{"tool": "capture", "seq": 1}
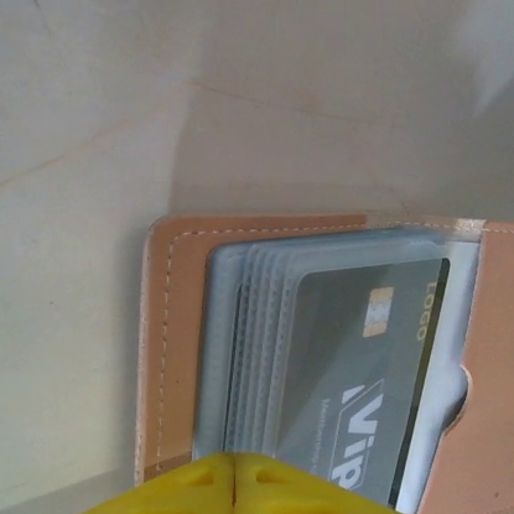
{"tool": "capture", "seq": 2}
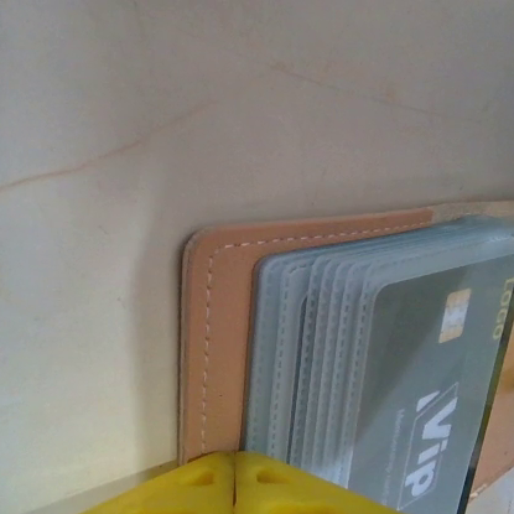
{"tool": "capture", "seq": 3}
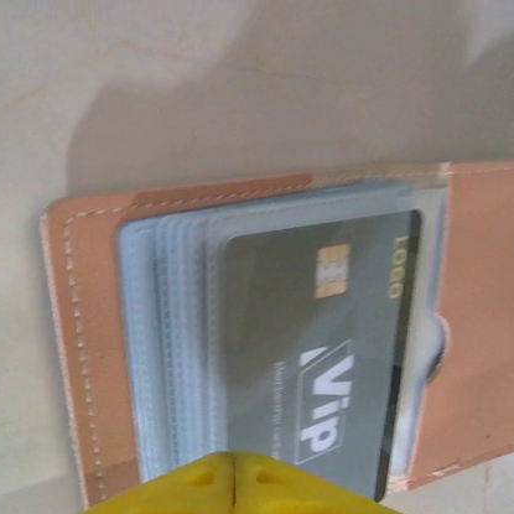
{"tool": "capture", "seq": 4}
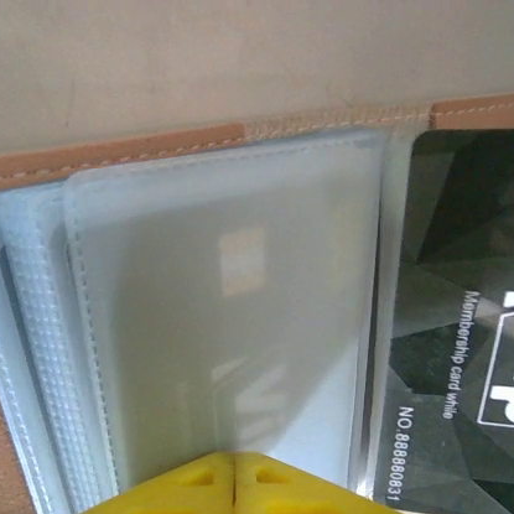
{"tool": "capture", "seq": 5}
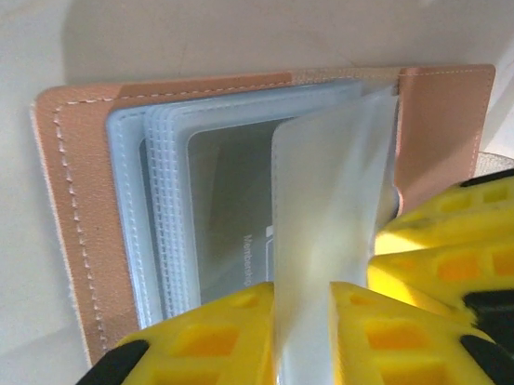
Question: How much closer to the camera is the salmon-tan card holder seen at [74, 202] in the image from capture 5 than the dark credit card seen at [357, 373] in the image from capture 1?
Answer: 0.028 meters

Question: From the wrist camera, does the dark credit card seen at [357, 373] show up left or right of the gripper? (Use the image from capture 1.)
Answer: right

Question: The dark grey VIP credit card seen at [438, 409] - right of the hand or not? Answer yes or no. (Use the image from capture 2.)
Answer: yes

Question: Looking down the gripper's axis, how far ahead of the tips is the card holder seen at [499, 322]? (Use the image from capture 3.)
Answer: 0.064 meters

